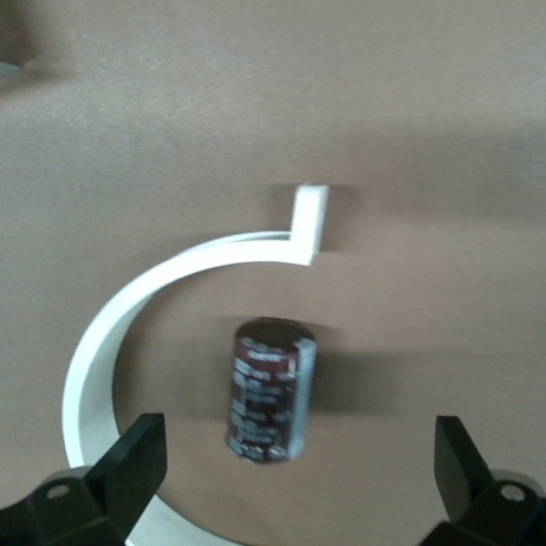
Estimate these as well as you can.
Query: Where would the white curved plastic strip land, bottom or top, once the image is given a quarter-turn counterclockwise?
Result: Bottom.
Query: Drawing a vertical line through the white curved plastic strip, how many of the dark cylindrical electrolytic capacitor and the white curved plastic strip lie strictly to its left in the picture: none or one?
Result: None.
